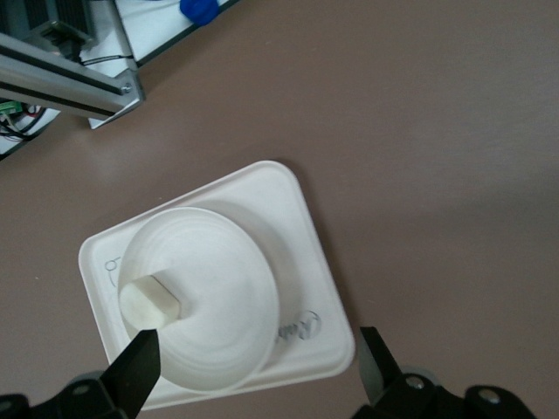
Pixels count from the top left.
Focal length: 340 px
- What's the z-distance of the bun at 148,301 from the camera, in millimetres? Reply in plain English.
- Looks like 351 mm.
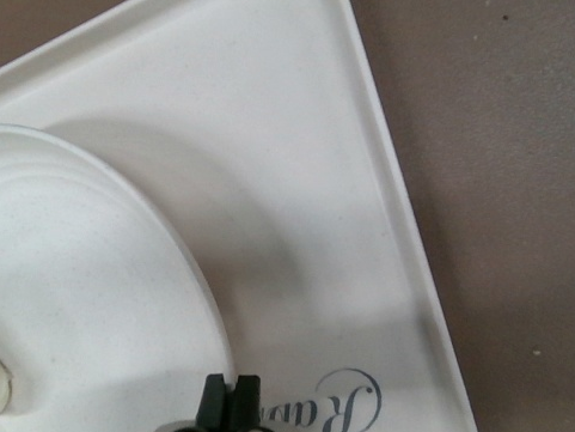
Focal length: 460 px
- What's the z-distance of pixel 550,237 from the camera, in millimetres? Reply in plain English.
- Looks like 156 mm.
